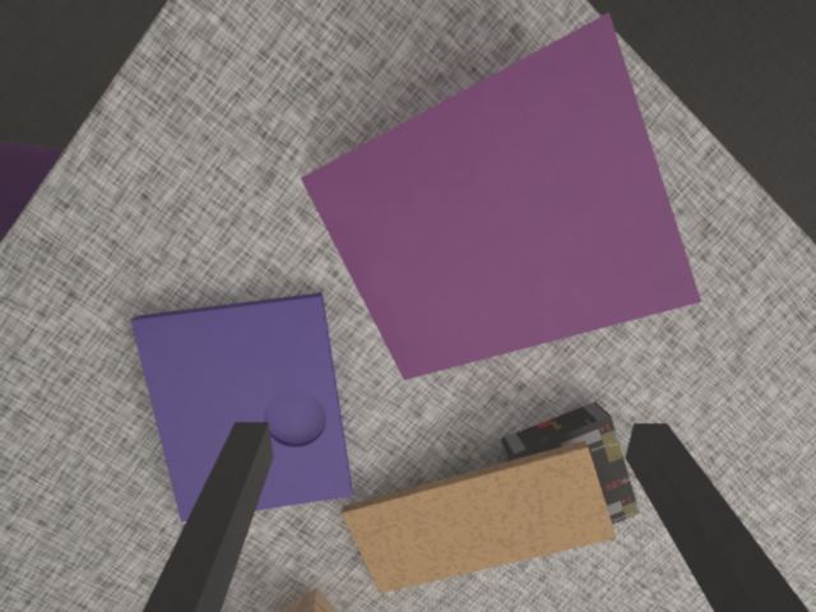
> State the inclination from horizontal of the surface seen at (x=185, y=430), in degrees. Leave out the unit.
0
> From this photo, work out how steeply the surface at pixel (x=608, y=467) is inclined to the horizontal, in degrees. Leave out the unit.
0
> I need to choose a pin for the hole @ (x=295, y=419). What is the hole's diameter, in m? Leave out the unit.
0.04
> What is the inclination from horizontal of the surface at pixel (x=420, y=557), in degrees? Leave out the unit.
11
